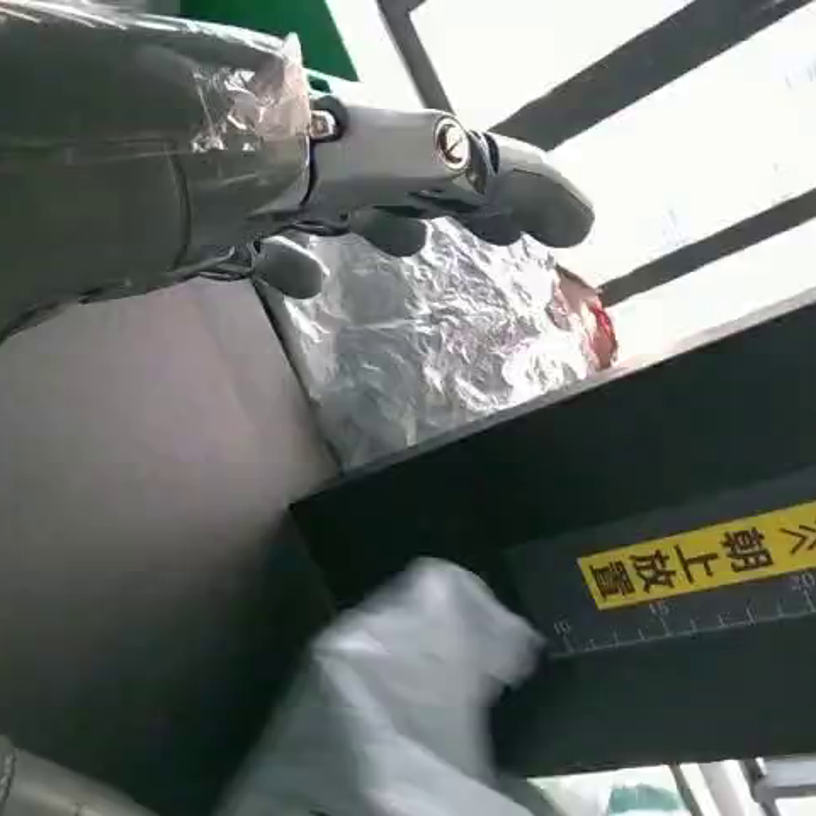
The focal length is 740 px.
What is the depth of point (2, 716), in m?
0.199
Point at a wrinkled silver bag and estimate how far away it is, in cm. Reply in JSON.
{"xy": [432, 340], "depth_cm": 38.4}
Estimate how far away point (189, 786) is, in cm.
23.2
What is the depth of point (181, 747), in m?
0.235
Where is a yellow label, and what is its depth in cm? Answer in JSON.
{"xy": [808, 536], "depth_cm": 21.8}
